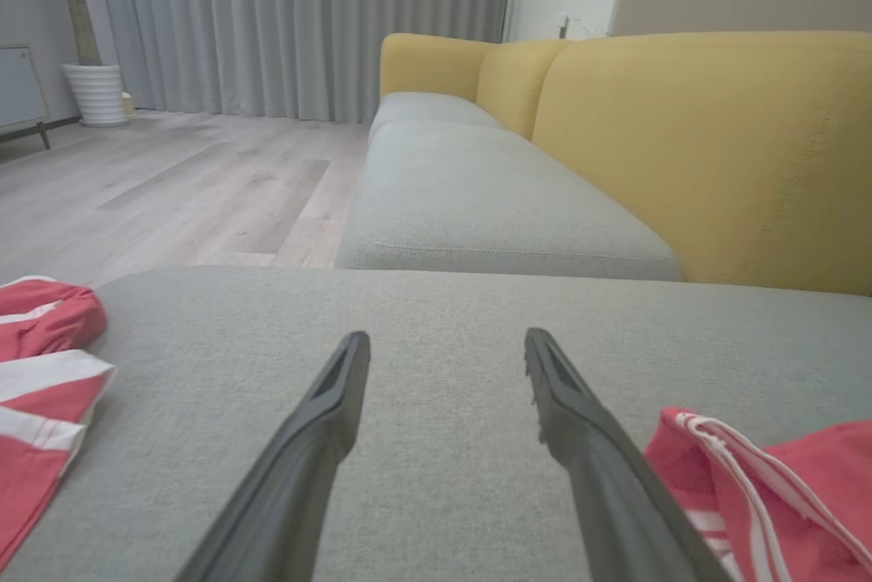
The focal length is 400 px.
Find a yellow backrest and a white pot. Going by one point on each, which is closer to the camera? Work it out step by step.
Yellow backrest: at (769, 140), depth: about 54.7 cm
White pot: at (94, 82), depth: about 242.0 cm
Depths: 54.7 < 242.0
Closer to the camera: yellow backrest
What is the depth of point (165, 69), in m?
3.084
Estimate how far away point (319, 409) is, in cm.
7.7
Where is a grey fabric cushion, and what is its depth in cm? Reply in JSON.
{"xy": [790, 362], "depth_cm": 32.0}
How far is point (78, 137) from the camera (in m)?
2.239
